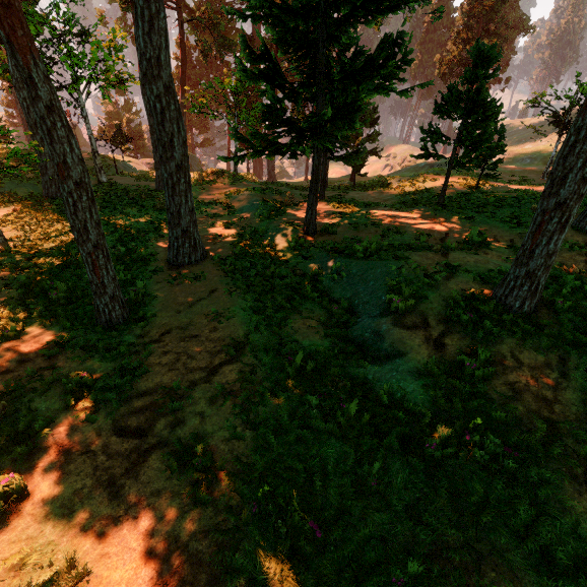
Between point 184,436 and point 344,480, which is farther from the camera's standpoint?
point 184,436

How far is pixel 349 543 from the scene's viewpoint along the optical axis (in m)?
4.20

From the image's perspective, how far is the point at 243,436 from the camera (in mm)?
5508

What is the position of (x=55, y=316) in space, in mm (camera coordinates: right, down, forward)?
(-6554, 626, 8709)

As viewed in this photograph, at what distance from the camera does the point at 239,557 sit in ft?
13.2

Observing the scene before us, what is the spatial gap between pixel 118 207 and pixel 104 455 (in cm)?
1615

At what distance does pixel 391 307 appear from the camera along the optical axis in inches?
305

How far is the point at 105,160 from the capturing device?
97.3 ft

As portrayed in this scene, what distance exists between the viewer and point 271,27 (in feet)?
33.2

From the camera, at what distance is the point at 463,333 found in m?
7.18

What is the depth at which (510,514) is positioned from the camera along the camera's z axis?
455 centimetres

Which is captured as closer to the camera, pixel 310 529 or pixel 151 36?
pixel 310 529

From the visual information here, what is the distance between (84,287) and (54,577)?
27.1 ft

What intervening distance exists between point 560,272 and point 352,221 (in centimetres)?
765

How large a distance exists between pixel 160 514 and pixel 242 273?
23.8ft

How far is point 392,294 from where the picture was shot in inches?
318

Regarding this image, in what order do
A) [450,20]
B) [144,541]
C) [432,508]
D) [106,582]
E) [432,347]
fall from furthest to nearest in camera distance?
1. [450,20]
2. [432,347]
3. [432,508]
4. [144,541]
5. [106,582]

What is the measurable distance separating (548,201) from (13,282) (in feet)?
48.1

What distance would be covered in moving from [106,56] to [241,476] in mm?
25021

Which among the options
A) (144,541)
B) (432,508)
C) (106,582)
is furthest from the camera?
(432,508)

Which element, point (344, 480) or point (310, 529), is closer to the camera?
point (310, 529)

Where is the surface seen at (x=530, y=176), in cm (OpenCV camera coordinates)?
(2175, -1080, 3056)

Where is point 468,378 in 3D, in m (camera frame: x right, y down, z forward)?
(3.24, 1.57, 6.16)
